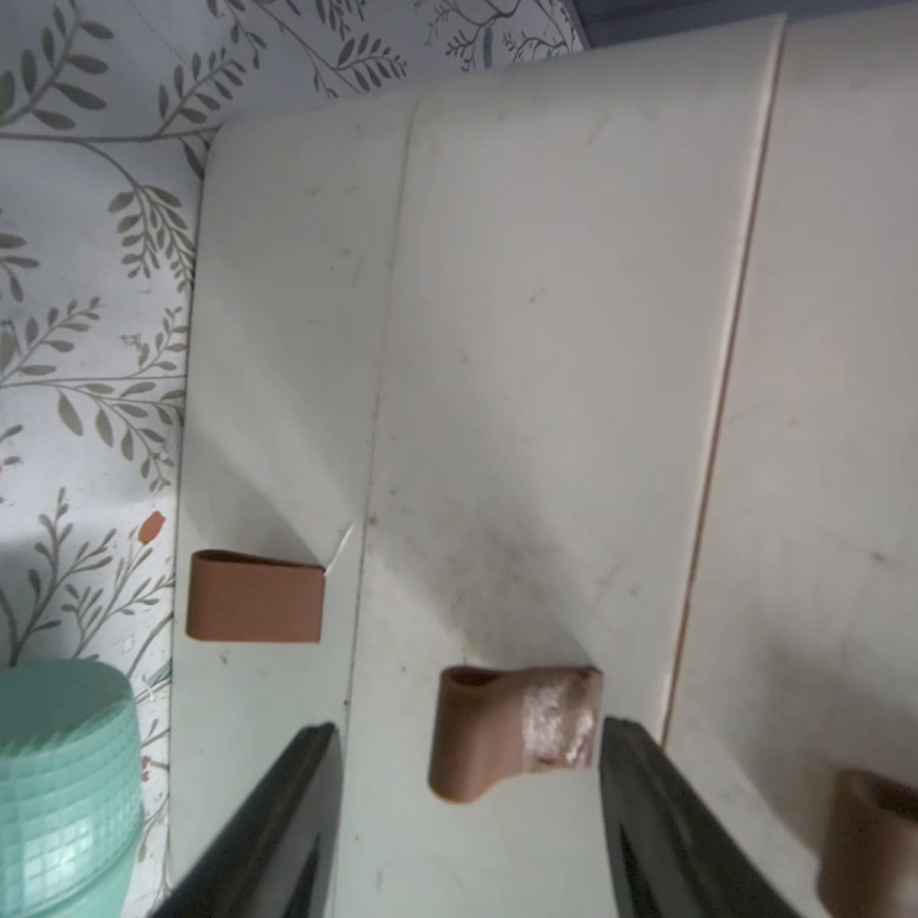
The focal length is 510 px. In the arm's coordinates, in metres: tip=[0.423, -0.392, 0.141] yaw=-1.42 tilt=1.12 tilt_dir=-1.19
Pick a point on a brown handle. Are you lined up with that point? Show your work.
Brown handle: at (510, 733)
Spot straight below the gripper: (465, 748)
Error right in the picture ~ 0.007 m
Error up in the picture ~ 0.000 m
Picture right, in the arm's axes = (cos(yaw), sin(yaw)) = (cos(-1.42), sin(-1.42)) = (0.150, -0.989)
Picture up, in the arm's axes = (-sin(yaw), cos(yaw)) = (0.989, 0.150)
Move = error right * picture right + error up * picture up = 0.007 * (0.150, -0.989) + 0.000 * (0.989, 0.150) = (0.001, -0.007) m
Goal = tip + move = (0.423, -0.392) + (0.001, -0.007) = (0.424, -0.399) m
Length of the move = sqrt(0.001**2 + (-0.007)**2) = 0.007 m
Lined up (within 0.02 m)? 0.007 < 0.02, so yes
